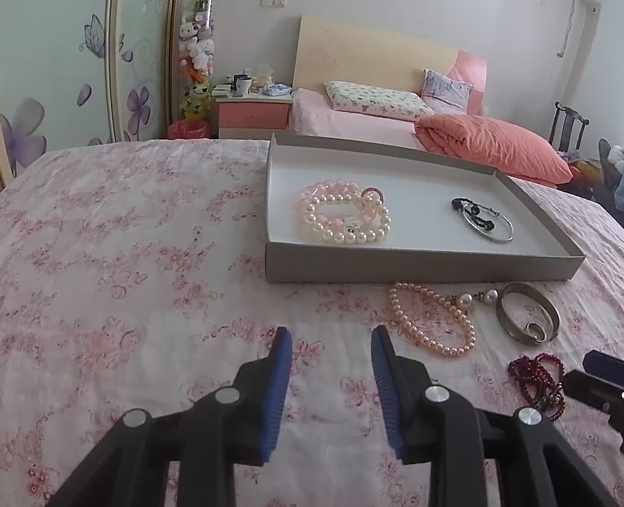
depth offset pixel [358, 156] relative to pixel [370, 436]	9.3 inches
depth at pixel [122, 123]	50.2 inches
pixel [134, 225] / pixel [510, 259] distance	12.9 inches
